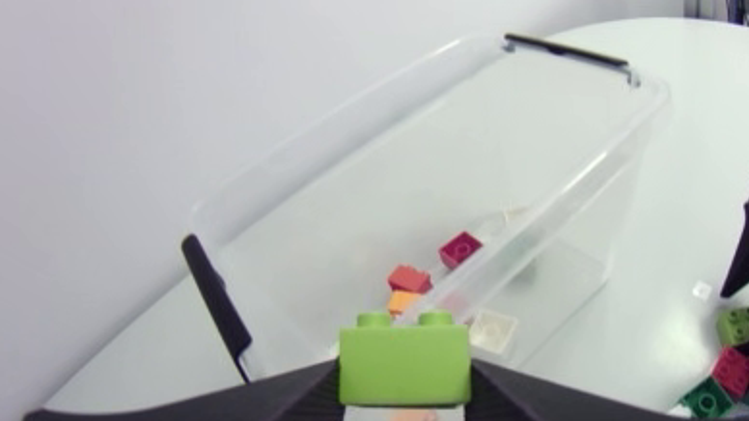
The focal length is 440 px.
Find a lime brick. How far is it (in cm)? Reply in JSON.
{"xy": [406, 358], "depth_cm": 10.1}
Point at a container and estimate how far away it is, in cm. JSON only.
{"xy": [309, 157], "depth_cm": 29.6}
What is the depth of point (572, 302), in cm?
33.9
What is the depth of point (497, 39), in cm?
31.2
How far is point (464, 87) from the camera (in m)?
0.345
